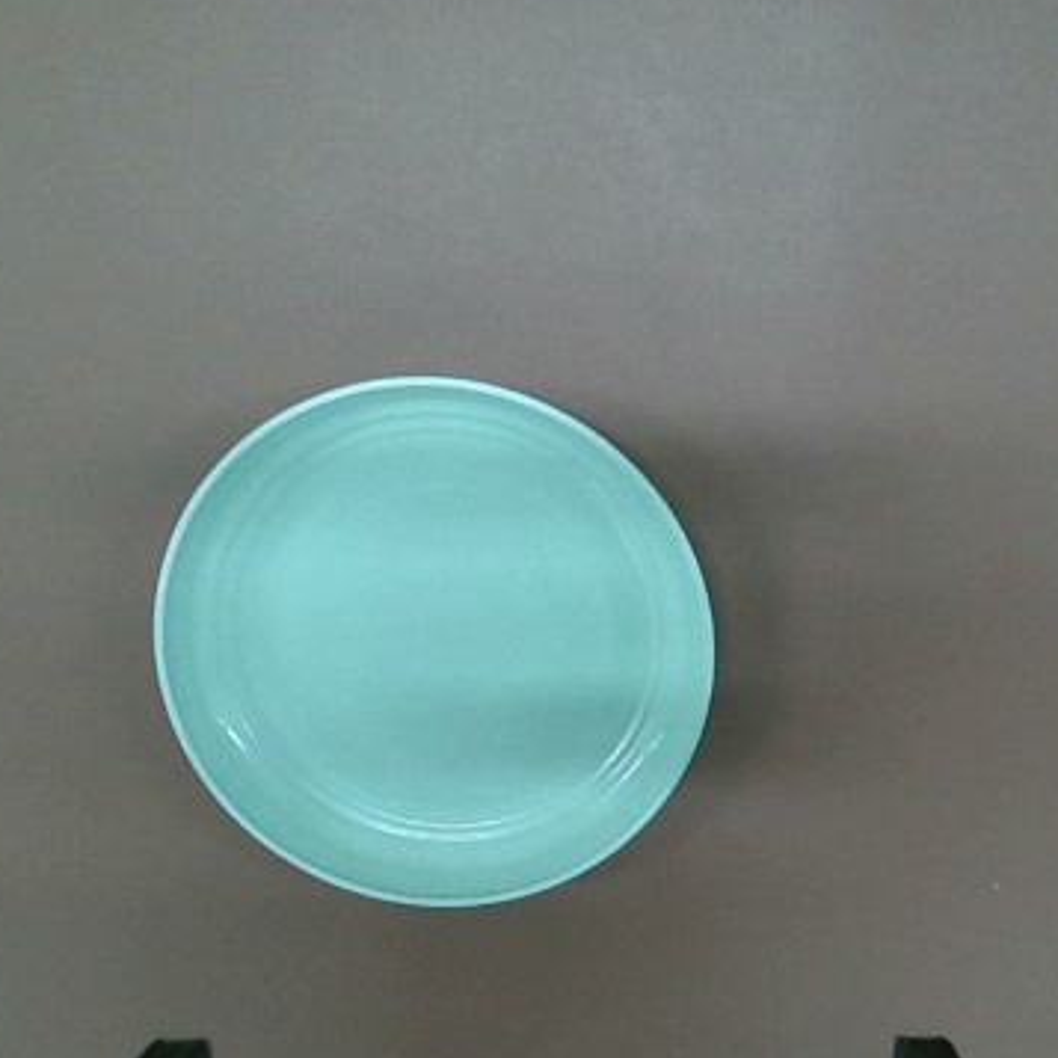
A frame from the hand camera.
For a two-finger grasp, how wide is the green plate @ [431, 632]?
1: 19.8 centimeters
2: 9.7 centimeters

1

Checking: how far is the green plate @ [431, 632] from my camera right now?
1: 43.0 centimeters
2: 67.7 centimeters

1

